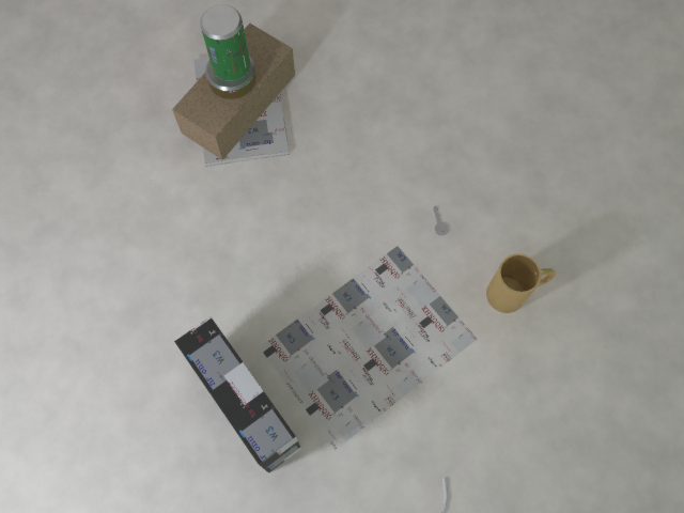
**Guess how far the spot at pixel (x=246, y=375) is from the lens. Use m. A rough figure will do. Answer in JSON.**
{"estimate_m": 1.1}

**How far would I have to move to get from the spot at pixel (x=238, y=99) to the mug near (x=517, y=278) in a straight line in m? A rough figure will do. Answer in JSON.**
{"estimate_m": 0.6}

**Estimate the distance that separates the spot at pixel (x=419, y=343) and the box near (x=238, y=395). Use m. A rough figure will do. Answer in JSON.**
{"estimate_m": 0.3}

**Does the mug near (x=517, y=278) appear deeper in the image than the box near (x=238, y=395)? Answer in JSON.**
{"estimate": true}

